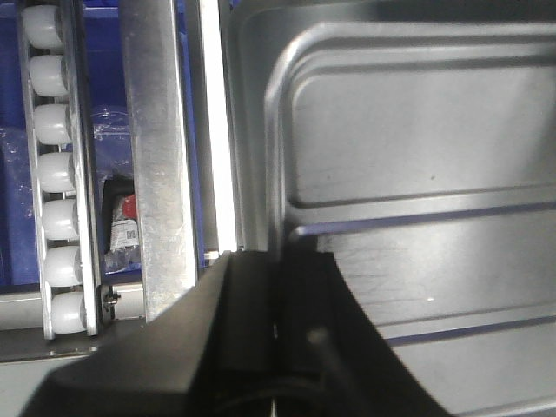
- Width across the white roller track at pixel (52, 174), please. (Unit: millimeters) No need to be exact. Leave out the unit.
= 26
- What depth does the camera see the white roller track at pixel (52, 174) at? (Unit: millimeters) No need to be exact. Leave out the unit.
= 327
